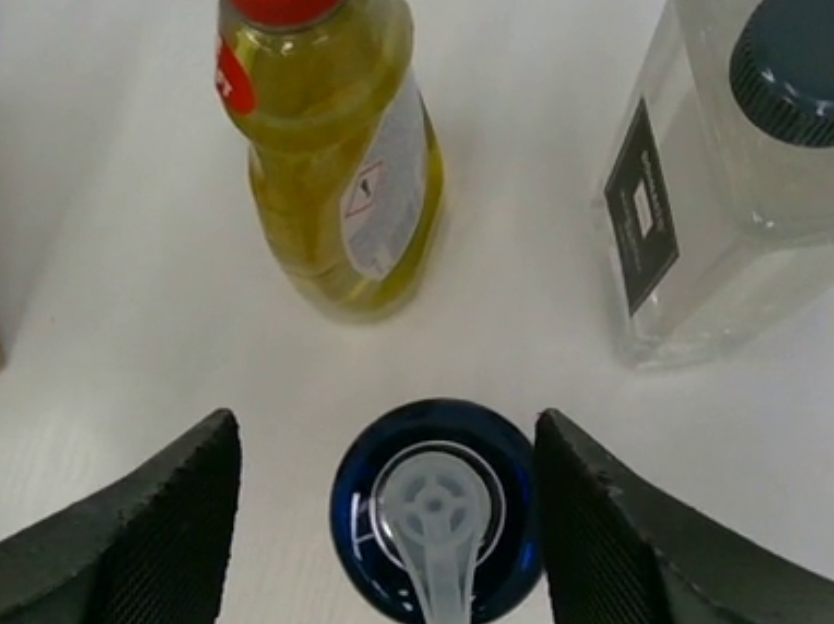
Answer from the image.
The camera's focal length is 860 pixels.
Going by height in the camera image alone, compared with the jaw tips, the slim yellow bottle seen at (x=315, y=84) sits higher.
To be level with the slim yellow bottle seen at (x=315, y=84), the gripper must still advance 91 millimeters.
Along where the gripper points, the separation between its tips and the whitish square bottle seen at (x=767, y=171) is 65 millimeters.
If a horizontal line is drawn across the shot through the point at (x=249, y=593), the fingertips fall above it.
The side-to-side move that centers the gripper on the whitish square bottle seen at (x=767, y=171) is 85 millimeters right.
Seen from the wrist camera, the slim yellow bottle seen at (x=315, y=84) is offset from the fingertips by 17 millimeters left.
